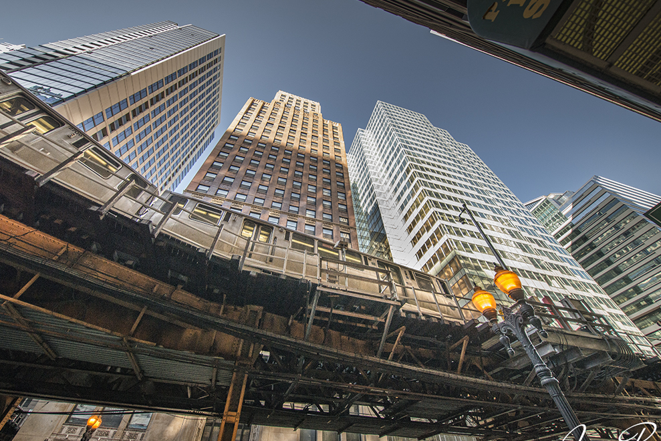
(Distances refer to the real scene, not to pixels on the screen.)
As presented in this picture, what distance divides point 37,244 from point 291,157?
40.0m

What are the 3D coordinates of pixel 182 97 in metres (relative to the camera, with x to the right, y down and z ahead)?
(-32.34, -26.73, 60.91)

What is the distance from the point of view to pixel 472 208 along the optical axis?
54.2 meters

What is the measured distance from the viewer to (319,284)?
887 cm

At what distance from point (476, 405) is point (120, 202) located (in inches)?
565

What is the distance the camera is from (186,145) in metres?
72.5

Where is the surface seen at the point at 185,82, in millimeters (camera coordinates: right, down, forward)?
(-30928, -29258, 59579)

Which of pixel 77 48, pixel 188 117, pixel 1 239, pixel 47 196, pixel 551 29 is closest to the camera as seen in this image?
pixel 551 29

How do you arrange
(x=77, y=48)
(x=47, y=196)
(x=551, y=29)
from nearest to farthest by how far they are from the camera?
(x=551, y=29)
(x=47, y=196)
(x=77, y=48)

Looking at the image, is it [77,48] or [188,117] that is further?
[188,117]

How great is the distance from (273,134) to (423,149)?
3812 cm

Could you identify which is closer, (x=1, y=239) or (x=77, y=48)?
(x=1, y=239)

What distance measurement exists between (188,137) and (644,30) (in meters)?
82.4

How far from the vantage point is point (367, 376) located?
10.2 metres

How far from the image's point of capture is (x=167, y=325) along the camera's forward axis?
26.2 feet

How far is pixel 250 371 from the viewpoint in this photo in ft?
26.5

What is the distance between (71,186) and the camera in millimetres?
7046

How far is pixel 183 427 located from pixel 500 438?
61.8 ft

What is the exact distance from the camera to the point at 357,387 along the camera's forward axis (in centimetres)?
944

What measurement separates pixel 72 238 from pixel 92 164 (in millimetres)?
2688

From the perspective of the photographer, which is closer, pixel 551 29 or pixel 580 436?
pixel 551 29

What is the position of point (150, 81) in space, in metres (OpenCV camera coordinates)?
(-29.61, -22.74, 45.78)

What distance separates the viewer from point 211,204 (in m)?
12.5
